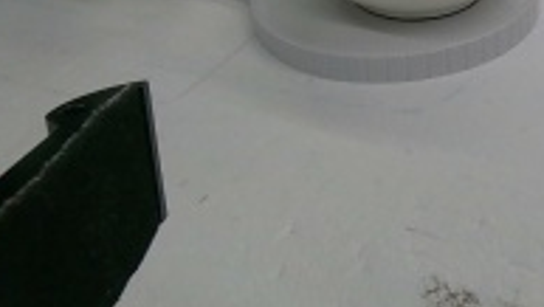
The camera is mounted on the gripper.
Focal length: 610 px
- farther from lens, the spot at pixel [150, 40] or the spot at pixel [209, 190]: The spot at pixel [150, 40]
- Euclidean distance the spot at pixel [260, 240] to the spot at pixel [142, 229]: 6 inches
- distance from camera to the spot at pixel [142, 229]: 4 inches
